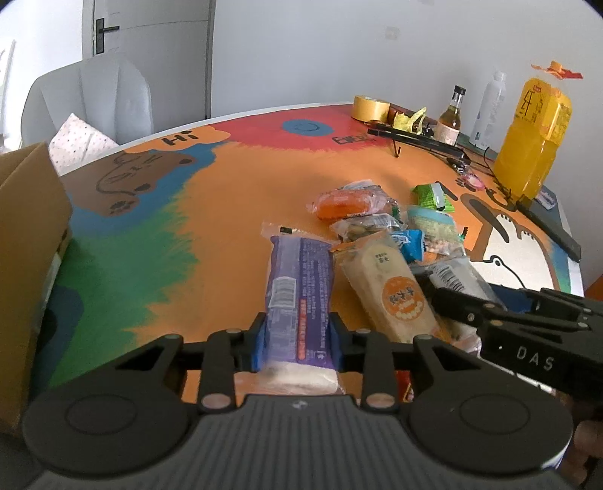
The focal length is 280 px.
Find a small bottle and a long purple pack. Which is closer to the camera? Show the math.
Small bottle: pixel (449, 123), depth ≈ 48.1 cm
Long purple pack: pixel (300, 281), depth ≈ 15.9 cm
Compare the depths: 15.9 < 48.1
Closer to the camera: long purple pack
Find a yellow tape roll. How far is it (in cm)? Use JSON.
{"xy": [367, 109], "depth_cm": 52.3}
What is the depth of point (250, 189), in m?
0.29
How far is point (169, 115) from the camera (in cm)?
161.0
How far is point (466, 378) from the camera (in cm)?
6.1
